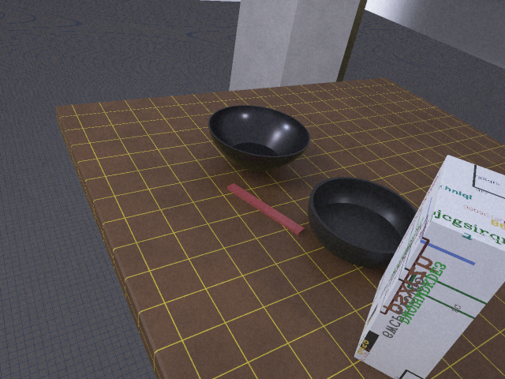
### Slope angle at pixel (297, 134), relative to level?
approximately 62°

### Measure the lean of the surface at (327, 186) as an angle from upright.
approximately 5°

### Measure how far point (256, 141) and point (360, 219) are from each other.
approximately 0.18 m

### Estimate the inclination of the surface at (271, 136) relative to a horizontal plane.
approximately 44°

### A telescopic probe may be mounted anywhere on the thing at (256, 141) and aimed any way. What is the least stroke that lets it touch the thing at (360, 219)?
approximately 0.04 m

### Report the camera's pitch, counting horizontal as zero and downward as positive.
approximately 36°

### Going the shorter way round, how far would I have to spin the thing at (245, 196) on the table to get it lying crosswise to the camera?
approximately 39°

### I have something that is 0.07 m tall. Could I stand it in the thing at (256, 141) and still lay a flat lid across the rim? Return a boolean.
false

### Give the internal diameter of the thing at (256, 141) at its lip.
approximately 0.12 m

